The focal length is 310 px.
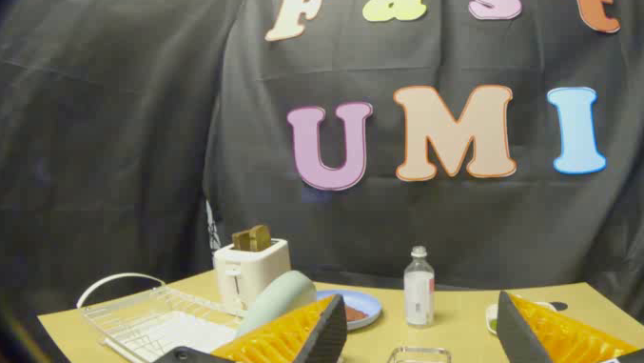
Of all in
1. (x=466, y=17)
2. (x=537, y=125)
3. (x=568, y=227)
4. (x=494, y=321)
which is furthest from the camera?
(x=466, y=17)

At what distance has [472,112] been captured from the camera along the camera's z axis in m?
0.800

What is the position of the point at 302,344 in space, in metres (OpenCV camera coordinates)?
(-0.012, 0.067, 0.101)

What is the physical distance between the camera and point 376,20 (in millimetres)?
932

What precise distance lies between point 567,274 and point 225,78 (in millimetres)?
1392

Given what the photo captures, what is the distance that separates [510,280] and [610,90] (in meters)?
0.740

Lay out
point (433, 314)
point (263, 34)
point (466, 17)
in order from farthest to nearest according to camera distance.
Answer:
point (263, 34) > point (466, 17) > point (433, 314)

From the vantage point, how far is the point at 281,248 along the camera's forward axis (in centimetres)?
72.9

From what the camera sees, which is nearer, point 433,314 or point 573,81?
point 433,314

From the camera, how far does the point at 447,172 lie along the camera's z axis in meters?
0.835

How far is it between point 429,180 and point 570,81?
0.564m

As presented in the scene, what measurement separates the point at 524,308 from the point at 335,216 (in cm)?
90.0

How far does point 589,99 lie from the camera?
2.033 ft

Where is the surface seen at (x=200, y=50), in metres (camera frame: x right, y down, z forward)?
(-0.516, -0.542, 1.041)

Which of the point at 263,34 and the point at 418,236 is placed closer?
the point at 418,236

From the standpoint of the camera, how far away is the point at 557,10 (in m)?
0.654

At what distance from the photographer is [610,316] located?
13.91 inches

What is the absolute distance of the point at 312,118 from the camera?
40.29 inches

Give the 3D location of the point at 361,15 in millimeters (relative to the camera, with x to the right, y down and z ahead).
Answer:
(87, -665, 956)

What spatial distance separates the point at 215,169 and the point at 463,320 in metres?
1.001

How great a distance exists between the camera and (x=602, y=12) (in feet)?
1.873

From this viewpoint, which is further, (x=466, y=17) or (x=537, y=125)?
(x=466, y=17)

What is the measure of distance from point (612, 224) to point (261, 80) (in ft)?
4.154
